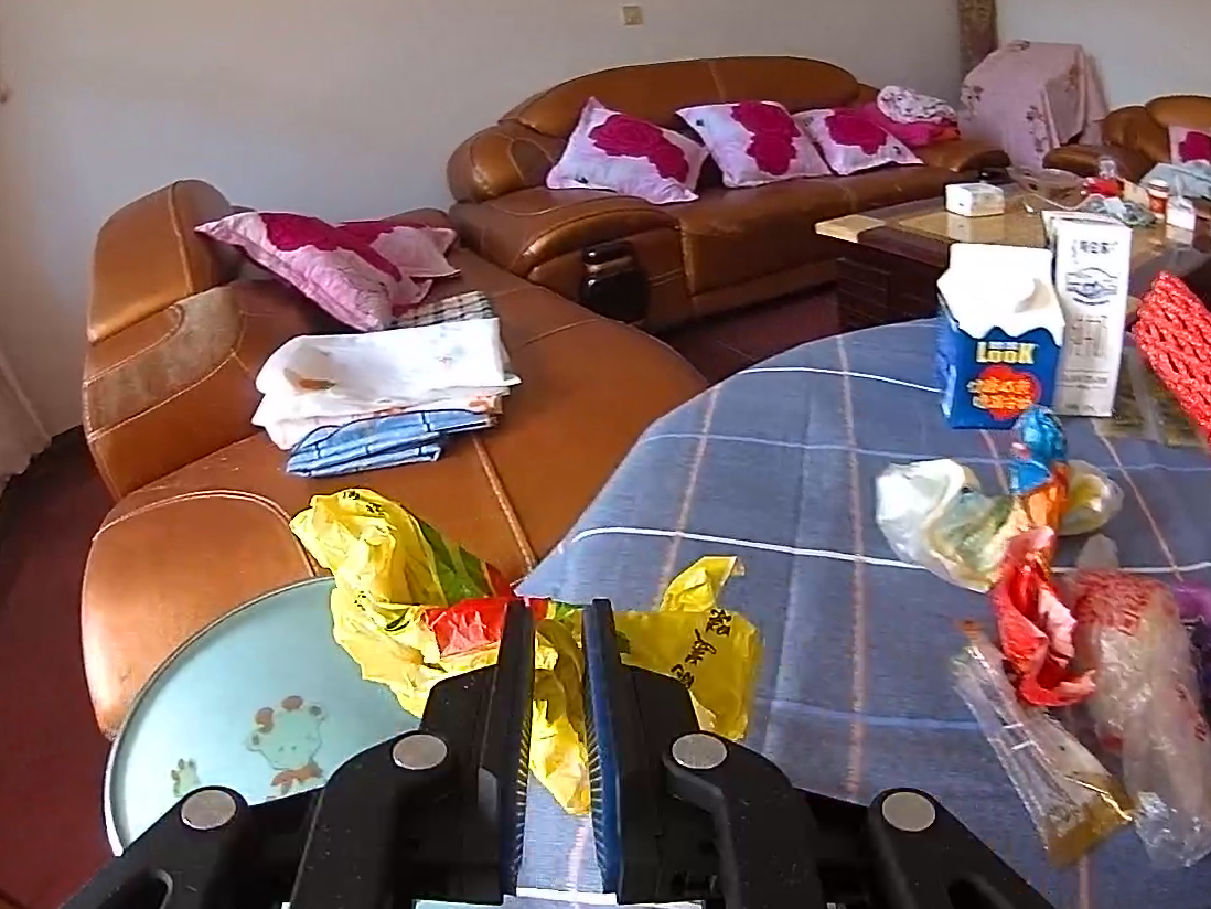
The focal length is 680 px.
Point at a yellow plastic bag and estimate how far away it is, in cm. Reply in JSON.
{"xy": [416, 607], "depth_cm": 13.9}
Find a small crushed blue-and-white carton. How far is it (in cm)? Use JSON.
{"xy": [997, 348], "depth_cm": 33.8}
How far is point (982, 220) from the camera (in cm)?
132.3
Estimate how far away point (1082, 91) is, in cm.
247.5
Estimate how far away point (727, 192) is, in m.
2.135
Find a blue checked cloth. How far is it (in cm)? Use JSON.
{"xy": [403, 438], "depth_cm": 88.2}
